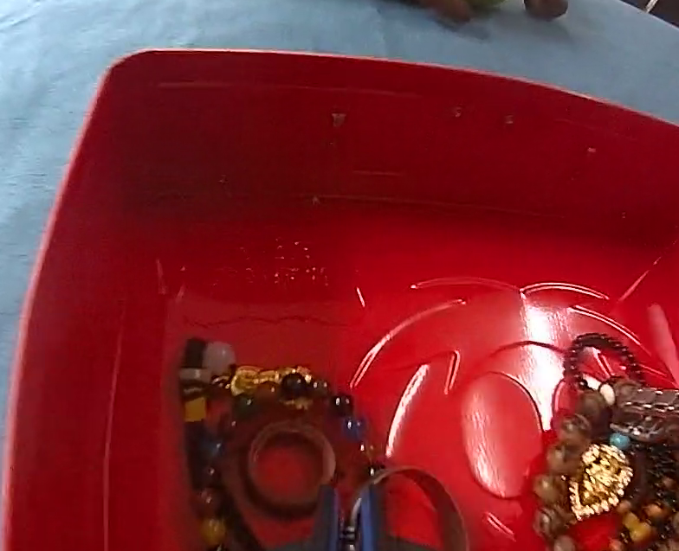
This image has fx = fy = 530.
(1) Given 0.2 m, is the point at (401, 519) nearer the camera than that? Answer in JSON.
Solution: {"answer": true}
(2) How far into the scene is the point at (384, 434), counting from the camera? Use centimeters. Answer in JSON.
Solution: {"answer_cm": 16.2}
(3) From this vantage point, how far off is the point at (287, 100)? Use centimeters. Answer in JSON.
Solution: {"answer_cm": 16.9}
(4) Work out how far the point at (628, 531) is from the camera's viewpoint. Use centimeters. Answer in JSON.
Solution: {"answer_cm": 14.6}
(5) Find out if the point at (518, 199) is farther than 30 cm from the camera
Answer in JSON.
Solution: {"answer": false}
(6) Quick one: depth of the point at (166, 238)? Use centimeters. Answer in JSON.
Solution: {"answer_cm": 19.0}
